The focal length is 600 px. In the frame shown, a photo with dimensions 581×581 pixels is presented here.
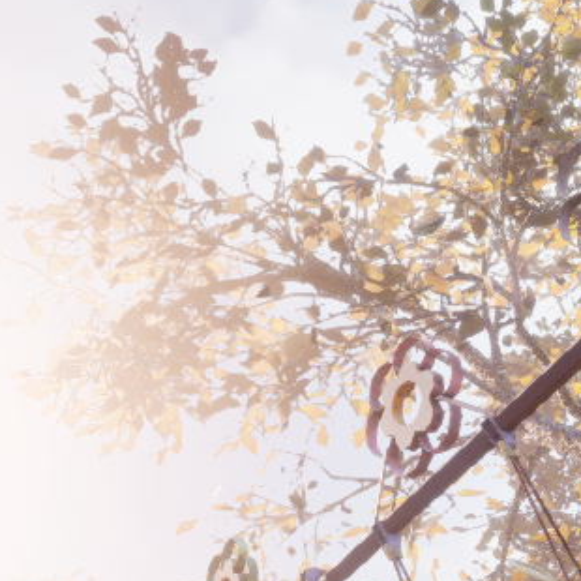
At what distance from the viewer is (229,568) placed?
6.88m

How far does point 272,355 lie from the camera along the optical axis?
853 inches

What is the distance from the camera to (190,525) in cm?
1997

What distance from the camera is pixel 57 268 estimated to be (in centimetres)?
2318

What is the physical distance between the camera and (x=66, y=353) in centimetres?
2344

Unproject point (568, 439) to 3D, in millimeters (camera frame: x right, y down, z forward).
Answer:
(7642, 4085, 15337)

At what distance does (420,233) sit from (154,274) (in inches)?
823

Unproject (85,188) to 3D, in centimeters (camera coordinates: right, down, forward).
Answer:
(-568, -290, 1842)

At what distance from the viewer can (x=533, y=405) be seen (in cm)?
384

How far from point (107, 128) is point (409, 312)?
1132 cm

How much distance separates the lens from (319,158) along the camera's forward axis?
1754cm

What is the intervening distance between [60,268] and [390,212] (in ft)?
39.4

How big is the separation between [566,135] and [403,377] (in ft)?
35.7

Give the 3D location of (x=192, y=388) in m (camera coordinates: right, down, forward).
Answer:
(-3.52, 3.74, 23.49)

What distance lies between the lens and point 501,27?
485 inches

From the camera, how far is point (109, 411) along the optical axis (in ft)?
75.5
